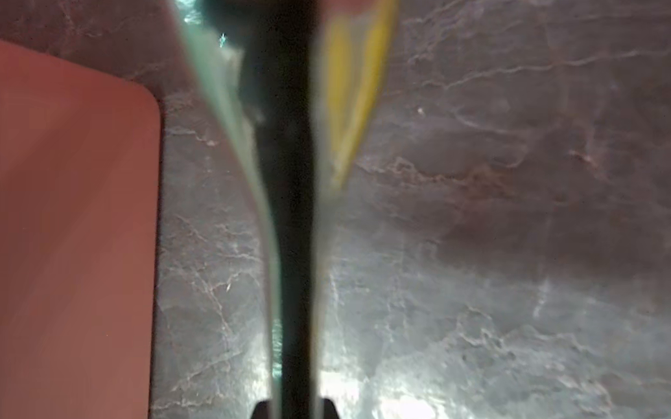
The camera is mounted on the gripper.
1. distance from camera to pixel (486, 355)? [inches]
5.7 inches.
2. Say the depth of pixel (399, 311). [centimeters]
The depth is 14.9 centimeters.
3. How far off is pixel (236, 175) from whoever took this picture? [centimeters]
It's roughly 15.3 centimeters from the lens.
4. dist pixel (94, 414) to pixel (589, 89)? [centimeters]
Roughly 17.4 centimeters in a straight line.
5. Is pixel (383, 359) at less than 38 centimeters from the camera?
Yes.
